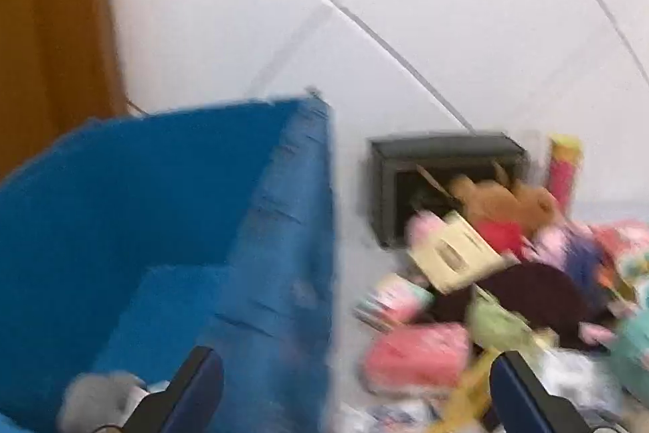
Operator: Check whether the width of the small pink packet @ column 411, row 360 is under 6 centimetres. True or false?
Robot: False.
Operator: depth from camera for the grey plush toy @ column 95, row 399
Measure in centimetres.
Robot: The grey plush toy @ column 95, row 399 sits about 40.6 centimetres away.
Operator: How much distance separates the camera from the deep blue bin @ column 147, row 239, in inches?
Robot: Looks like 27.5 inches.
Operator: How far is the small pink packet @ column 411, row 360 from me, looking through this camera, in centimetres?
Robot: I'd say 44.4 centimetres.
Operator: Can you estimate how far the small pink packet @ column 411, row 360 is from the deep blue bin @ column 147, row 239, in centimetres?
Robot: Around 53.3 centimetres, point to point.
